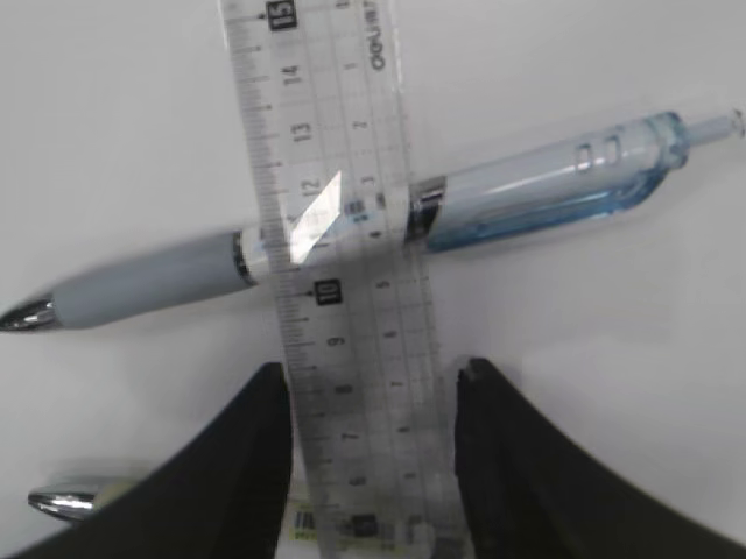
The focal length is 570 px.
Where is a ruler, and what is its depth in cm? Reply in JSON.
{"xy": [315, 61], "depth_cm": 9.9}
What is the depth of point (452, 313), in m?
0.120
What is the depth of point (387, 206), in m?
0.107
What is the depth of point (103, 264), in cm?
12.1
